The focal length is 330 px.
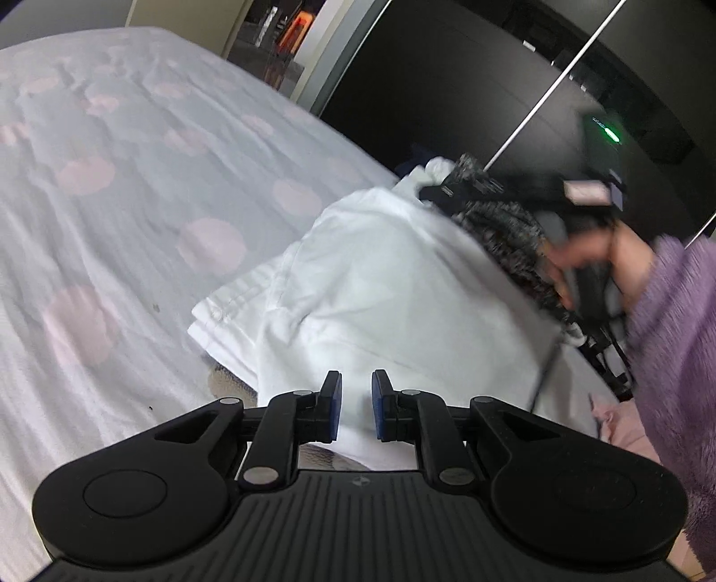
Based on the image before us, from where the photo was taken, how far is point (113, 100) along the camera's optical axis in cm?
32.7

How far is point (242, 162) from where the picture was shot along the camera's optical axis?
1.264 feet

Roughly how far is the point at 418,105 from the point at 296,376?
1451 mm

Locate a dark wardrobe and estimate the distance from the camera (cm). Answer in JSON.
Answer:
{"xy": [492, 90], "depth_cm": 108.9}

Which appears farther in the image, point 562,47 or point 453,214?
point 562,47

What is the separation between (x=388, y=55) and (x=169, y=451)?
1.63 meters

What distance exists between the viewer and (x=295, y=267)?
222mm

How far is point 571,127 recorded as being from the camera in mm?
1003

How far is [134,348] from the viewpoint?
19.1 centimetres

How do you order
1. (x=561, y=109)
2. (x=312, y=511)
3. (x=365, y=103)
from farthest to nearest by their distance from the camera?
(x=365, y=103) → (x=561, y=109) → (x=312, y=511)

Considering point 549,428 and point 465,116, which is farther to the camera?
point 465,116

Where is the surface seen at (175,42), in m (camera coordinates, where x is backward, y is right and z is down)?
(-0.600, -0.506, -0.703)

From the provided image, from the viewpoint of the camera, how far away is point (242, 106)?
1.614ft

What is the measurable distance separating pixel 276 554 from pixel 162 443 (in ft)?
0.14

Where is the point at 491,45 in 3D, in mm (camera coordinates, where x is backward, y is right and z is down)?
(-992, 536, -1035)

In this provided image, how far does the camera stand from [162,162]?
0.31 metres

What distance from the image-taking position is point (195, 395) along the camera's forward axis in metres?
0.20

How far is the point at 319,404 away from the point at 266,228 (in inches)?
10.54

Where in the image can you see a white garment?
(394, 278)
